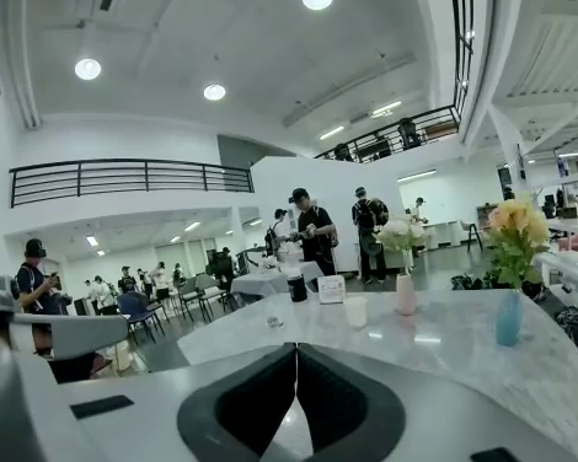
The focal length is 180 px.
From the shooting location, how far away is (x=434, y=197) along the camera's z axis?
166.82 inches

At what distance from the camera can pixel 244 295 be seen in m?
1.982

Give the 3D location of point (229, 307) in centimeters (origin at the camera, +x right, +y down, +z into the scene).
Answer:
(-118.9, 149.1, 336.9)

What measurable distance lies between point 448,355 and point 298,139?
8.359 meters

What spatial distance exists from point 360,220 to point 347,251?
1041 millimetres

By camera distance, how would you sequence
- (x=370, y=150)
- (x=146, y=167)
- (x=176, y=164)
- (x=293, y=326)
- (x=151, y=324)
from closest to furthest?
(x=293, y=326), (x=151, y=324), (x=146, y=167), (x=176, y=164), (x=370, y=150)

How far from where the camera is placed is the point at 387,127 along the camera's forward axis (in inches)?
182.64

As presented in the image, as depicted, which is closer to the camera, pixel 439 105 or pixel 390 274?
pixel 390 274

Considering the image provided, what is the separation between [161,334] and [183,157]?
4196 millimetres

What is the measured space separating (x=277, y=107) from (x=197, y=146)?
3225 mm

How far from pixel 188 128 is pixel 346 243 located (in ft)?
17.434

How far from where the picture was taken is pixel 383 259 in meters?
3.039

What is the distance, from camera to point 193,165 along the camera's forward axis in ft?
15.144

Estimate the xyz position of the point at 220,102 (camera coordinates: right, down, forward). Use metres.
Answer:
(-2.157, -4.118, 5.242)

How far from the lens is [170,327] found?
2.828 m

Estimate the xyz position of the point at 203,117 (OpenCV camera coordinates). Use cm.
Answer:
(-248.2, -336.8, 485.4)

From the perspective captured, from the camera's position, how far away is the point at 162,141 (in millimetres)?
4137

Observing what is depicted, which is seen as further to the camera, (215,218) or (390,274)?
(215,218)

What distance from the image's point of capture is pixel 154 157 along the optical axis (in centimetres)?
390.4

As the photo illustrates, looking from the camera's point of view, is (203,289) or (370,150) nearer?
(203,289)

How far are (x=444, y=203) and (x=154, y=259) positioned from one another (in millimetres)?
8213

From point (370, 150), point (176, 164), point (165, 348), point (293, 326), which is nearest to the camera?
point (293, 326)

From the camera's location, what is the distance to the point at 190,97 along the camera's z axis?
452.1 cm
